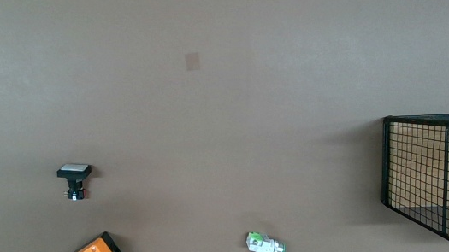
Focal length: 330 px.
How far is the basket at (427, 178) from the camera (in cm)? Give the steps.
Real span: about 16.8 cm
Edge pixels: (423, 115), (423, 225)
Span in pixels = 225 - 115 = 110 px
Depth = focal length * real span / span in pixels = 330 * 16.8 / 110 = 50.4 cm
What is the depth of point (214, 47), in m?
0.562
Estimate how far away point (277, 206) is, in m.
0.589
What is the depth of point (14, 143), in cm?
59.2
